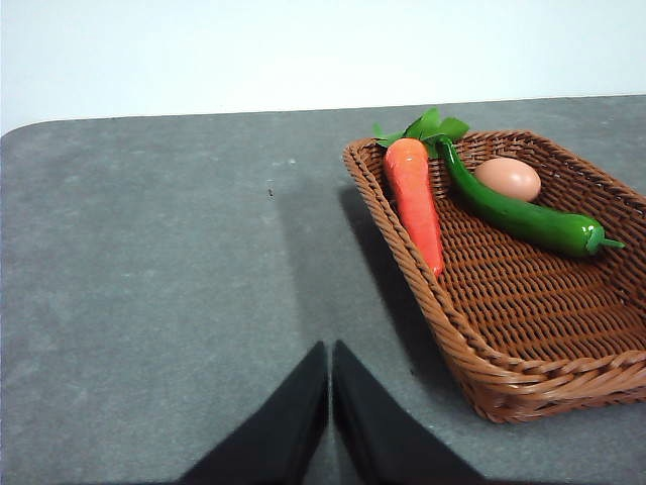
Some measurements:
**What's farther from the viewpoint: the spot at (x=435, y=82) or the spot at (x=302, y=327)?
[A] the spot at (x=302, y=327)
[B] the spot at (x=435, y=82)**
[B] the spot at (x=435, y=82)

**What's farther from the viewpoint: the spot at (x=110, y=135) or the spot at (x=255, y=287)?
[A] the spot at (x=255, y=287)
[B] the spot at (x=110, y=135)**
[B] the spot at (x=110, y=135)

**What's farther from the viewpoint: the spot at (x=44, y=19) or the spot at (x=345, y=266)?
[A] the spot at (x=44, y=19)
[B] the spot at (x=345, y=266)**
[A] the spot at (x=44, y=19)

**Let me check the distance from the spot at (x=44, y=19) to the spot at (x=255, y=287).
[A] 0.540 m
[B] 0.269 m
[C] 1.086 m**
[A] 0.540 m

**Tell me the distance from the camera to the spot at (x=621, y=358).
[A] 0.201 m
[B] 0.133 m**
[A] 0.201 m

**If I drew a straight line from the spot at (x=621, y=358) to the spot at (x=302, y=327), how long would it be?
[A] 0.025 m
[B] 0.183 m
[C] 0.048 m
[D] 0.094 m**
[B] 0.183 m

